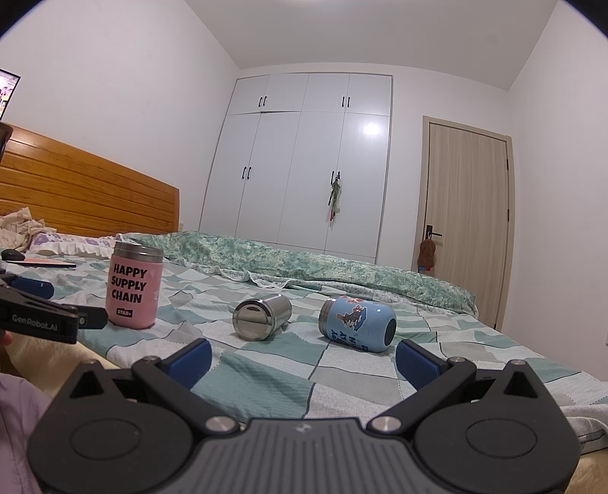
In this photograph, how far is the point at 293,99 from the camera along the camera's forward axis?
97.12 inches

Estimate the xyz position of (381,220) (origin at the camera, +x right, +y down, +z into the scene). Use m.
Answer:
(0.641, -0.451, 2.264)

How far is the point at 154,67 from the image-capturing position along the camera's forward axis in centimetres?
153.7

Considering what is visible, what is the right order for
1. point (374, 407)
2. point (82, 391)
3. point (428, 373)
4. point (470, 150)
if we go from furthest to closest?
point (470, 150) → point (374, 407) → point (428, 373) → point (82, 391)

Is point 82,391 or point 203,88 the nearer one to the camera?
point 82,391

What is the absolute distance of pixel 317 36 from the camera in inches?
80.14

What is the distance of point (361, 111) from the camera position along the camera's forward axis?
7.558 ft

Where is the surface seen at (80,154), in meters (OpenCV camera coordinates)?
(-1.337, -0.718, 1.178)

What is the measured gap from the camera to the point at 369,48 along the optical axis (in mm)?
2077

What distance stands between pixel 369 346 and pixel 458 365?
0.358m

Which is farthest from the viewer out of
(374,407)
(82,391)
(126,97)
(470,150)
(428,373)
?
(470,150)

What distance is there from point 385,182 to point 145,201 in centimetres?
194.4

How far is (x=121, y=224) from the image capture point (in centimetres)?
160.9

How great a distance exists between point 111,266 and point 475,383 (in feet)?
1.343

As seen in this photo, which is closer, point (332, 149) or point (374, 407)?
point (374, 407)

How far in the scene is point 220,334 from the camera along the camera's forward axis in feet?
1.287

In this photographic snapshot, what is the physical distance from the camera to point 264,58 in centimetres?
244.8

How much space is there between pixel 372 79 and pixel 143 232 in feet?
8.281

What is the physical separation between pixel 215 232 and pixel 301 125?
132.6 centimetres

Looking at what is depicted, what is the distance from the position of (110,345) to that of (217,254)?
1.162 metres

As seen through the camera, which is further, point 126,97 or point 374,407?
point 126,97

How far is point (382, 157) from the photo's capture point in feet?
7.419

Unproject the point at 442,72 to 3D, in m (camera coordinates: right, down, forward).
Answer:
(1.426, -2.097, 2.099)
